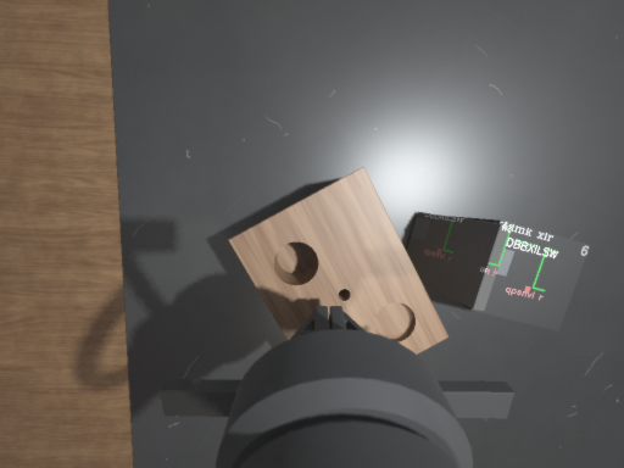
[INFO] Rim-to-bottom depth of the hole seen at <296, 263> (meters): 0.029
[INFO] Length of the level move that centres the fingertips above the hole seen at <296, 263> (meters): 0.033
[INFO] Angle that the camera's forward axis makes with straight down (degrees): 7
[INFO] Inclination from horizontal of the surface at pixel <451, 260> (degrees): 73
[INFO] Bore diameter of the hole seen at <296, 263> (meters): 0.028
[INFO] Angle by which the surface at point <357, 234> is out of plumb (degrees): 90
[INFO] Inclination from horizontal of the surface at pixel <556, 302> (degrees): 0
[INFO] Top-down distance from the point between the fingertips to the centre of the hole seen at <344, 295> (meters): 0.014
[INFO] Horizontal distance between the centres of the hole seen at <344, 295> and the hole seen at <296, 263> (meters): 0.037
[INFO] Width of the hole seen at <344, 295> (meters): 0.008
